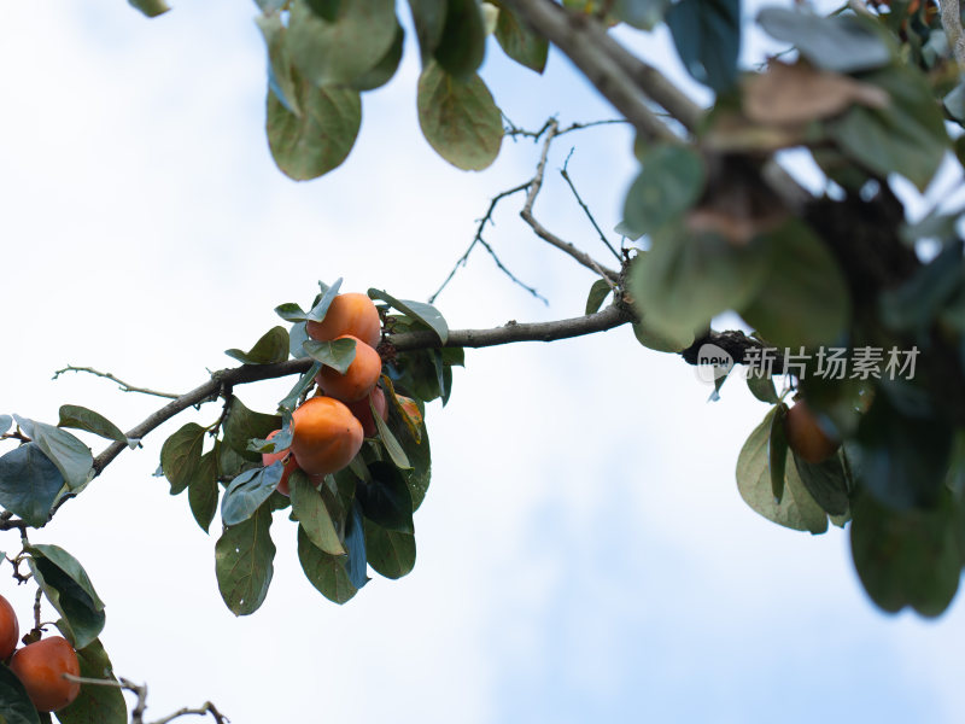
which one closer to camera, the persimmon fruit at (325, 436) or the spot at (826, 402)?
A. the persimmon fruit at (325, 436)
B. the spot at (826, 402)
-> B. the spot at (826, 402)
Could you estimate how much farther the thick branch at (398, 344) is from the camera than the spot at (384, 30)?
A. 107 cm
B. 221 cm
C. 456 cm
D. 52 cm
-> D. 52 cm
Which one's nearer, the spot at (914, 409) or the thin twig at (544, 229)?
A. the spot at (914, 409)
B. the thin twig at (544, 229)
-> A. the spot at (914, 409)
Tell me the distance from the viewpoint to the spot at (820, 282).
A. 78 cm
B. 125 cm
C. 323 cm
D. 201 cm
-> A. 78 cm
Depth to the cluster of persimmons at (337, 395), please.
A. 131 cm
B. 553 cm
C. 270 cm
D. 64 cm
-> A. 131 cm
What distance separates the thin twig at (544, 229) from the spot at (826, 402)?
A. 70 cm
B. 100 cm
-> A. 70 cm
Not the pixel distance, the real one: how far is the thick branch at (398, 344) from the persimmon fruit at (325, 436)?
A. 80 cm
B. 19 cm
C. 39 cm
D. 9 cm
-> B. 19 cm
